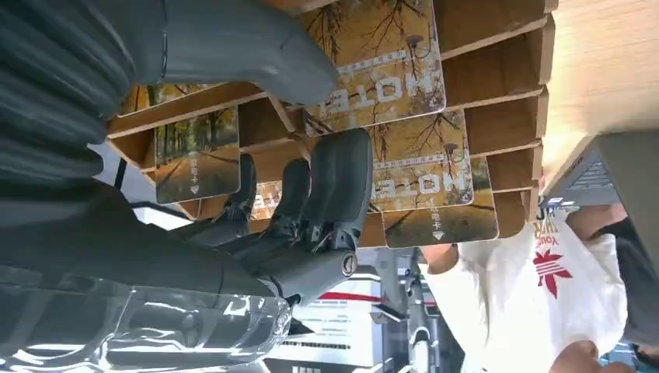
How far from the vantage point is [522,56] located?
0.128 meters

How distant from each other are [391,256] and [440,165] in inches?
143.46

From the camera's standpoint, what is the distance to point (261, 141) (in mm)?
157

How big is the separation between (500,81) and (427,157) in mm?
42

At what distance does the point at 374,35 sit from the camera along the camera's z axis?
12.5 cm

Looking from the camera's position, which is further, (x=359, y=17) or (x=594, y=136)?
(x=594, y=136)

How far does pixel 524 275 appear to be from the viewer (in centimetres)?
77.9

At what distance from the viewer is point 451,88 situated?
13.7cm

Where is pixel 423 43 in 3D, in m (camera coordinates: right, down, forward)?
(0.033, -0.052, 0.119)

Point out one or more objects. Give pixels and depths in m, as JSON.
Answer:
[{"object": "cards", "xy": [389, 58], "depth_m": 0.124}]

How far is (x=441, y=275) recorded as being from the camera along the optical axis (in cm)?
72.7

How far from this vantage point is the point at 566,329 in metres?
0.757

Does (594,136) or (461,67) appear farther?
(594,136)

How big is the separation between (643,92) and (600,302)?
0.731 metres

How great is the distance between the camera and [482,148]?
148mm

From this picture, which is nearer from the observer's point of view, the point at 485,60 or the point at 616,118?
the point at 485,60

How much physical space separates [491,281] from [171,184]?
2.649ft

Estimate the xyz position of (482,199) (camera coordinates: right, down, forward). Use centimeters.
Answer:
(7.1, 0.5, 15.6)
